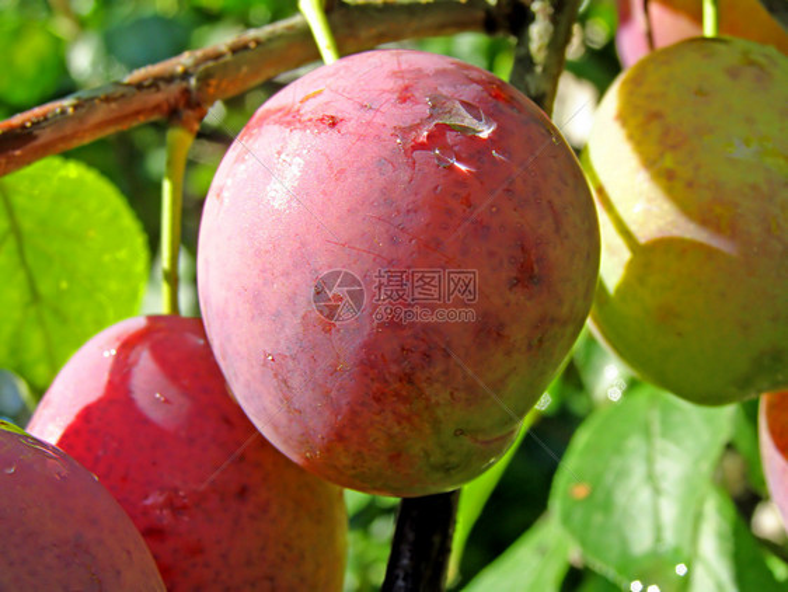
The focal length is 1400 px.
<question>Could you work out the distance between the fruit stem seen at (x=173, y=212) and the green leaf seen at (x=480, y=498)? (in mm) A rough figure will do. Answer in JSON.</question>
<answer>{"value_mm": 65}</answer>
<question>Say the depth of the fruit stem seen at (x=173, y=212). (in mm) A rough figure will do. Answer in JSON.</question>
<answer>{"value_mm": 130}</answer>
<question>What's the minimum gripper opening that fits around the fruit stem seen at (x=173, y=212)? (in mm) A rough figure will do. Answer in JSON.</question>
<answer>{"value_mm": 2}</answer>
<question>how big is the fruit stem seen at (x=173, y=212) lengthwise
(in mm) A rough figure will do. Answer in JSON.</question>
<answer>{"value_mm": 18}</answer>
